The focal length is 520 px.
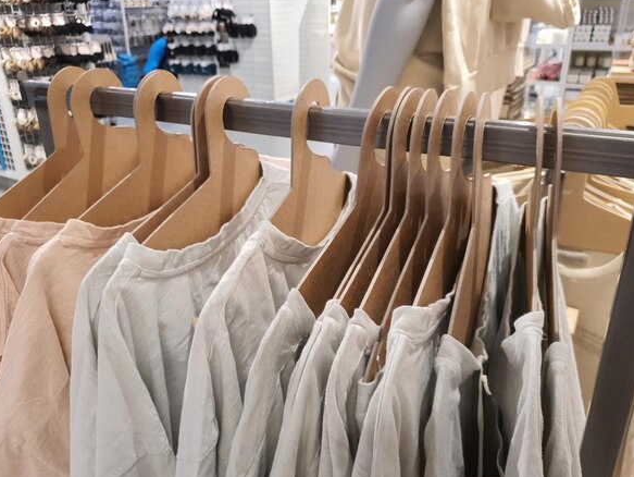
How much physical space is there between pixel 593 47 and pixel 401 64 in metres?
2.63

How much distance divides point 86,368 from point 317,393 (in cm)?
28

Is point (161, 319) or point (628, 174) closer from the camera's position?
point (628, 174)

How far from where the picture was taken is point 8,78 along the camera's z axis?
12.7 feet

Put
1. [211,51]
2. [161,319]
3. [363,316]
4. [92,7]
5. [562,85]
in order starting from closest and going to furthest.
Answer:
[363,316]
[161,319]
[562,85]
[92,7]
[211,51]

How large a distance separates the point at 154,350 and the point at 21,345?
0.17 m

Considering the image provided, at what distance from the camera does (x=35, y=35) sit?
3889mm

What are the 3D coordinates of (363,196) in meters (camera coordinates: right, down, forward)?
(0.06, -0.06, 0.69)

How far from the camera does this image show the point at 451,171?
24.1 inches

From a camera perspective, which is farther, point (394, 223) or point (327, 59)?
point (327, 59)

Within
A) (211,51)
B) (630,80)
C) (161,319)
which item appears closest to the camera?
(161,319)

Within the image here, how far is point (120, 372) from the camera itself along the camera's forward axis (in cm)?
60

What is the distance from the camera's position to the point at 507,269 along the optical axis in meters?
0.83

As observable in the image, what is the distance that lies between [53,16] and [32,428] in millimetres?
4145

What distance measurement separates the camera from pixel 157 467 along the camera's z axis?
0.62 m

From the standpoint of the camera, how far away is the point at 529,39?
375 centimetres

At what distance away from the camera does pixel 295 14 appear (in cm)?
588

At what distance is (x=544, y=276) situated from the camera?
684 mm

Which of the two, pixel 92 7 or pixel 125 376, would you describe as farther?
pixel 92 7

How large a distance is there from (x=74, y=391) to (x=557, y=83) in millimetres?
4237

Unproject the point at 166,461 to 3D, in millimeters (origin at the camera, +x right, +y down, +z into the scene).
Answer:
(-180, 267, 627)

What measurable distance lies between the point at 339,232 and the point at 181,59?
5911 mm

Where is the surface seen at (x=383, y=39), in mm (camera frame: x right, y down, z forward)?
(134, -401, 1048)
